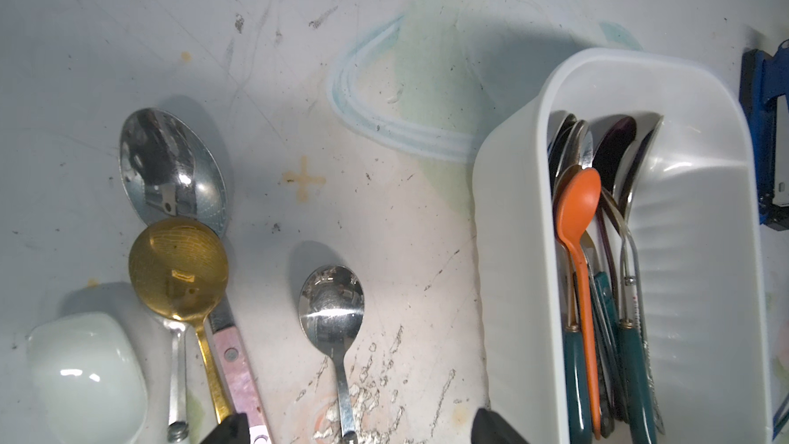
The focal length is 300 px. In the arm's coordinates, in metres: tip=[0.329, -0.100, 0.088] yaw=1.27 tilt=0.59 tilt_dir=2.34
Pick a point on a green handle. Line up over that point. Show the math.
Green handle: at (639, 400)
Spot straight below the gripper: (323, 350)
Error right in the image ≈ 0.214 m
Error up in the image ≈ -0.045 m
Image right, in the arm's axes = (cos(yaw), sin(yaw)) = (cos(1.27), sin(1.27)) = (0.296, 0.955)
Image up, in the arm's axes = (-sin(yaw), cos(yaw)) = (-0.955, 0.296)
Move = error right × image right + error up × image up = 0.214 × (0.296, 0.955) + (-0.045) × (-0.955, 0.296) = (0.106, 0.191) m
Target = tip + move = (0.329, -0.100) + (0.106, 0.191) = (0.435, 0.091) m
Length of the move = √(0.106² + 0.191²) = 0.218 m
Lined up before the move (within 0.02 m)? 0.218 ≥ 0.02, so no
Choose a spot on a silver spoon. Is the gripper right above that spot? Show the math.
Silver spoon: at (333, 295)
Spot straight below the gripper: (323, 350)
Error right in the image ≈ 0.003 m
Error up in the image ≈ 0.029 m
Image right, in the arm's axes = (cos(yaw), sin(yaw)) = (cos(1.27), sin(1.27)) = (0.296, 0.955)
Image up, in the arm's axes = (-sin(yaw), cos(yaw)) = (-0.955, 0.296)
Move = error right × image right + error up × image up = 0.003 × (0.296, 0.955) + 0.029 × (-0.955, 0.296) = (-0.027, 0.011) m
Target = tip + move = (0.329, -0.100) + (-0.027, 0.011) = (0.302, -0.089) m
Length of the move = √((-0.027)² + 0.011²) = 0.029 m
Lined up (within 0.02 m)? 0.029 ≥ 0.02, so no
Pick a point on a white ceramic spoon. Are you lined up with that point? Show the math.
White ceramic spoon: at (83, 361)
Spot straight below the gripper: (323, 350)
Error right in the image ≈ -0.105 m
Error up in the image ≈ 0.006 m (as if seen from straight overhead; perspective puts the point's pixel below the landing spot)
Image right, in the arm's axes = (cos(yaw), sin(yaw)) = (cos(1.27), sin(1.27)) = (0.296, 0.955)
Image up, in the arm's axes = (-sin(yaw), cos(yaw)) = (-0.955, 0.296)
Move = error right × image right + error up × image up = -0.105 × (0.296, 0.955) + 0.006 × (-0.955, 0.296) = (-0.037, -0.098) m
Target = tip + move = (0.329, -0.100) + (-0.037, -0.098) = (0.292, -0.198) m
Length of the move = √((-0.037)² + (-0.098)²) = 0.105 m
Lined up (within 0.02 m)? 0.105 ≥ 0.02, so no
